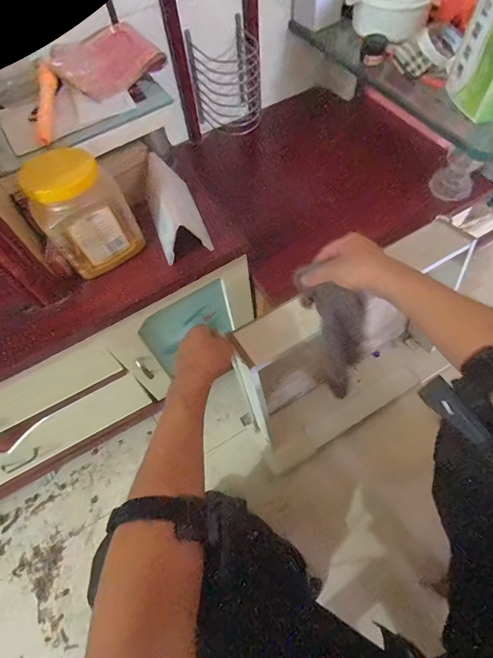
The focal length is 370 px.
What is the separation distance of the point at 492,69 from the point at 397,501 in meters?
0.781

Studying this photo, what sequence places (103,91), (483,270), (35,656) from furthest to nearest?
1. (483,270)
2. (35,656)
3. (103,91)

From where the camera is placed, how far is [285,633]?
407 mm

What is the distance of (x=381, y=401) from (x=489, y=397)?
0.567m

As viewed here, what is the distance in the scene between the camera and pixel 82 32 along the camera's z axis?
1.967 ft

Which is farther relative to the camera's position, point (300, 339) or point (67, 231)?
point (300, 339)

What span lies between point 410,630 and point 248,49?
3.701ft

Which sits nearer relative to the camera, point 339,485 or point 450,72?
point 450,72

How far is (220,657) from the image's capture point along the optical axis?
34.7cm

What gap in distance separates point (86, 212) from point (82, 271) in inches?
3.68

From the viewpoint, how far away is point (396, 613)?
2.141 feet

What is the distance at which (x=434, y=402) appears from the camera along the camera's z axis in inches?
14.05

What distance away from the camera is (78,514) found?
2.625 feet

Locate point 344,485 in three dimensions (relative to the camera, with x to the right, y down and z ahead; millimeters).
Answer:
(210, 335, 786)

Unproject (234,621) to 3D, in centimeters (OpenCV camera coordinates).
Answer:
(-1.3, 30.7, 38.8)

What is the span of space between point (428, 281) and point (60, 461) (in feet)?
2.799

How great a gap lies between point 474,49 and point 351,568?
0.885 m

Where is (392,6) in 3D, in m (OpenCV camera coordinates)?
(0.257, -0.566, 0.646)

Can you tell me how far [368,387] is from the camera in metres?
0.882

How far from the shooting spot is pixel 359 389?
34.61 inches

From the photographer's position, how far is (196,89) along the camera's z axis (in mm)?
756

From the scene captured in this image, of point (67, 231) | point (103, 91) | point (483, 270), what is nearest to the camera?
point (67, 231)

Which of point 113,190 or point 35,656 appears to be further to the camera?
point 35,656
